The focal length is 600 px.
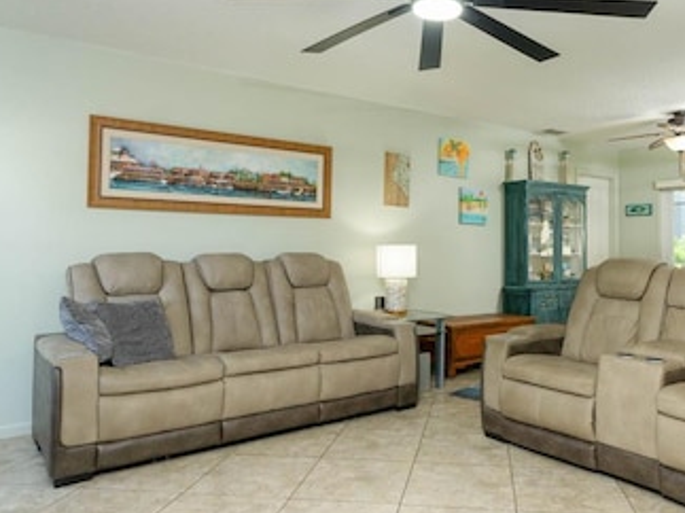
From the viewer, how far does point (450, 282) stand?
18.4 ft

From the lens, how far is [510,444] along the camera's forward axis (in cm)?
333

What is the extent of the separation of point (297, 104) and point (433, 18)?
2.57 meters

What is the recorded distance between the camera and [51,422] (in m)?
2.99

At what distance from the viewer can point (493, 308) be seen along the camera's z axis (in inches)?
235

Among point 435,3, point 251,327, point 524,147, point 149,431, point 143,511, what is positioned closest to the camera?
point 435,3

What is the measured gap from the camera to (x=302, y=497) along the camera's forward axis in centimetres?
276

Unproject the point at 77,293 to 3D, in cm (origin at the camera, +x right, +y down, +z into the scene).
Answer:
(-144, 20, 358)

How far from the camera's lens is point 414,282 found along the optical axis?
5387 millimetres

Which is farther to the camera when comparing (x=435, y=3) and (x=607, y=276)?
(x=607, y=276)

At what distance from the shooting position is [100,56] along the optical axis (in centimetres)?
392

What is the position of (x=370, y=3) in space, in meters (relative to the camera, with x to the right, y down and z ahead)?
(0.16, -1.30, 2.99)

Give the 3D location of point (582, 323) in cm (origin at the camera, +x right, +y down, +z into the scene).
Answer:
(148, 41, 349)

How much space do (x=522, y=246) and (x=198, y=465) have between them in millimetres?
3786

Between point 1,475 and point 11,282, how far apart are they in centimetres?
112

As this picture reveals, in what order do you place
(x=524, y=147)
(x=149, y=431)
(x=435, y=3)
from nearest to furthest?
(x=435, y=3)
(x=149, y=431)
(x=524, y=147)

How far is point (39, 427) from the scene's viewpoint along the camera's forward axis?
11.0 feet

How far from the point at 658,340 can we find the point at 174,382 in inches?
101

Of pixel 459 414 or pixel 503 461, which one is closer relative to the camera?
pixel 503 461

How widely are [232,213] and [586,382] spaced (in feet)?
8.79

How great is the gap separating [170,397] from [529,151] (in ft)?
14.1

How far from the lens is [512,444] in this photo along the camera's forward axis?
3.31 metres

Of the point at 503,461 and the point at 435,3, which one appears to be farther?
the point at 503,461
